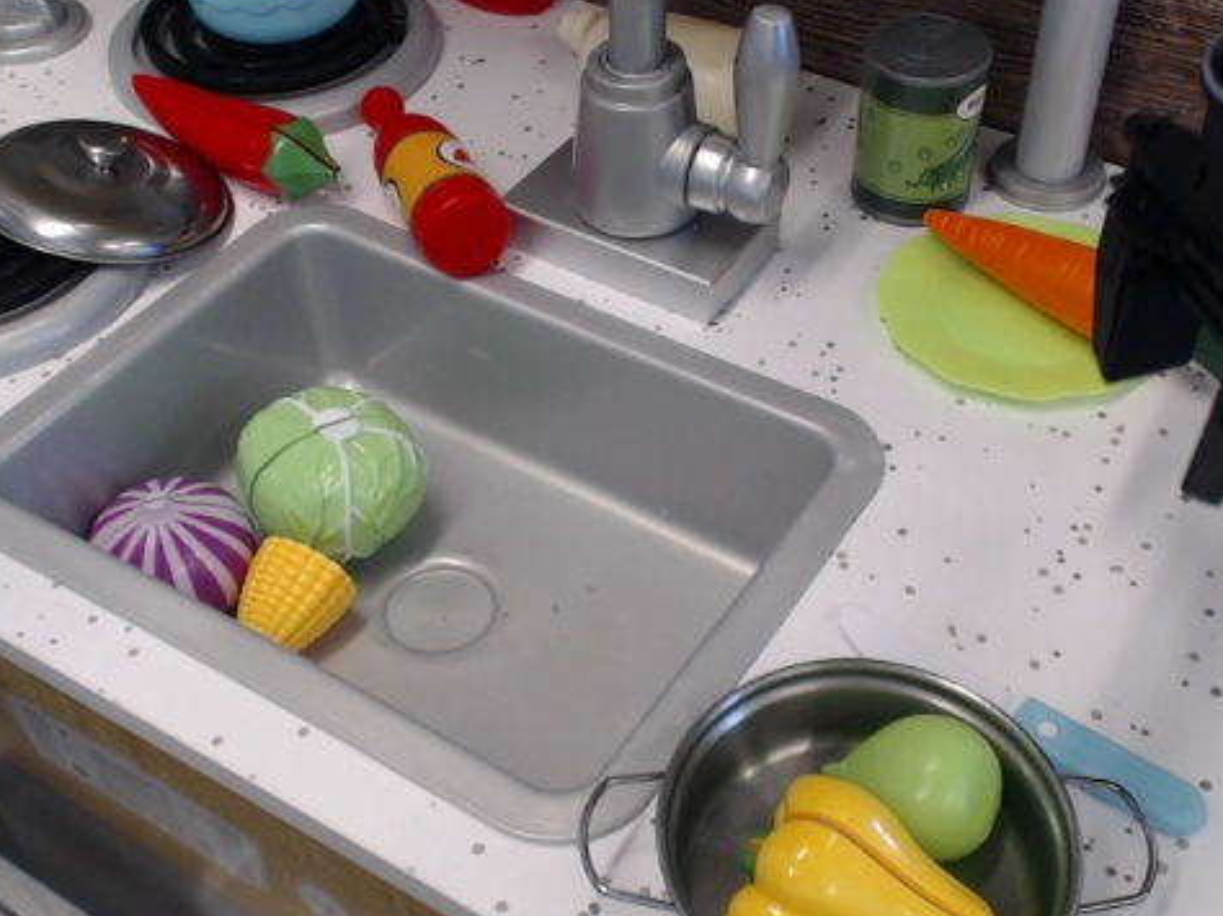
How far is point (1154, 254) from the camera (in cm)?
40.5
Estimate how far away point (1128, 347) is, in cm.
42.9
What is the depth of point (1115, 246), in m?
0.408
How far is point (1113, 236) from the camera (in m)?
0.408
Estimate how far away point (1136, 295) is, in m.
0.414
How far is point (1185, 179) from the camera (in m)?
0.388
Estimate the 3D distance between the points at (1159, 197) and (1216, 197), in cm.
3.7
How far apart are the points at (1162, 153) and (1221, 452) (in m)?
0.077
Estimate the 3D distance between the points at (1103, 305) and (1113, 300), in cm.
0.7
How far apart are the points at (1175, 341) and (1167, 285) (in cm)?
2.1
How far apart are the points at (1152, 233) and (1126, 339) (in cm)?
3.5
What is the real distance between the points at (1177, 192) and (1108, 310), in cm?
4.5
